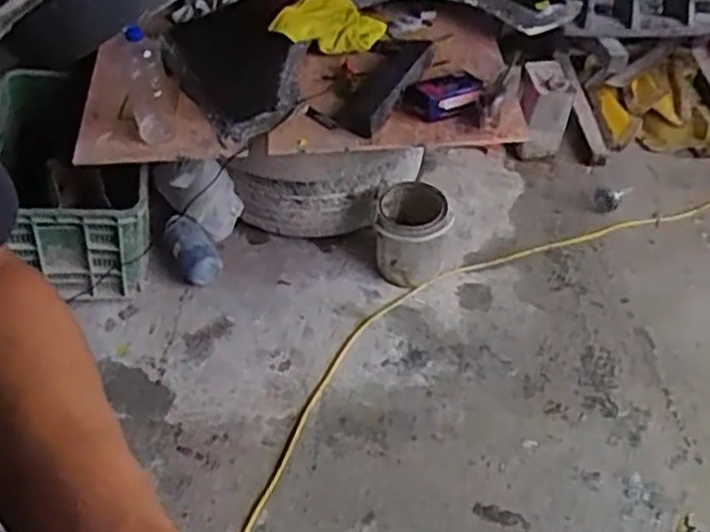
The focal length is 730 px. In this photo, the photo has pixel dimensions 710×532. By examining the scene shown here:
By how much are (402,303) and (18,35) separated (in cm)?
122.6

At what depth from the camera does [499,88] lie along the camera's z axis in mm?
1609

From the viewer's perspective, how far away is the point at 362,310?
1811 millimetres

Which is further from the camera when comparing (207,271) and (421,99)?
(207,271)

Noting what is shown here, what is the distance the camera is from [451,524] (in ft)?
4.779

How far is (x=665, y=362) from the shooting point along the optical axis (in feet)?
5.523

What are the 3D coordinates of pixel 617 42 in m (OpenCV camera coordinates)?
(0.721, -0.615, 2.017)

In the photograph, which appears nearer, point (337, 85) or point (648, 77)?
point (337, 85)

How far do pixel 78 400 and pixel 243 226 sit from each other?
1.629 metres

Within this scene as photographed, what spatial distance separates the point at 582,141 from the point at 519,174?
23.0cm

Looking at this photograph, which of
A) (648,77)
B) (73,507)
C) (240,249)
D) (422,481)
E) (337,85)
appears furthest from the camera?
(648,77)

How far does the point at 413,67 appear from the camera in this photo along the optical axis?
5.564ft

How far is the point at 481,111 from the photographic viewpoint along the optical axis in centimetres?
154.0

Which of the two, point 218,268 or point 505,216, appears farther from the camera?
point 505,216

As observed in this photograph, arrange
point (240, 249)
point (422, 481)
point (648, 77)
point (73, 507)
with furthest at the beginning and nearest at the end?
1. point (648, 77)
2. point (240, 249)
3. point (422, 481)
4. point (73, 507)

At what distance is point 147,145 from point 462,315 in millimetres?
834

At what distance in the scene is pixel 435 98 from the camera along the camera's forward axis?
1634mm

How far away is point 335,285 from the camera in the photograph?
6.120 ft

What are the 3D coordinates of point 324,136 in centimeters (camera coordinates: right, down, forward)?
(-6.7, -27.9, 157.2)

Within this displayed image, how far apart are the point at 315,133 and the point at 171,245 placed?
1.805 ft

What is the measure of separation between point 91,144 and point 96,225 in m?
0.176

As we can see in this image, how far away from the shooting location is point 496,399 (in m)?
1.635

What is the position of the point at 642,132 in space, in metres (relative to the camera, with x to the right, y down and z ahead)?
(0.844, -0.392, 2.162)
